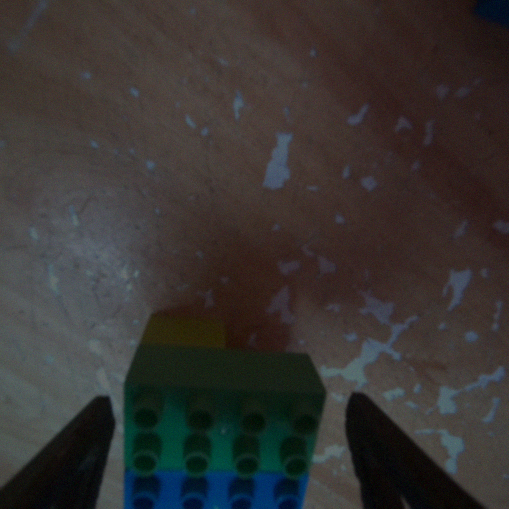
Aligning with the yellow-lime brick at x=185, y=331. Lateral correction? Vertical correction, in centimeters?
1.9 cm left and 1.0 cm up
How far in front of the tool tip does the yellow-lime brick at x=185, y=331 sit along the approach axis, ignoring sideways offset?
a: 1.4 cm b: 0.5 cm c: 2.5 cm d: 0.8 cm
c
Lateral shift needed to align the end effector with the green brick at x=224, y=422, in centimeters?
0.3 cm left
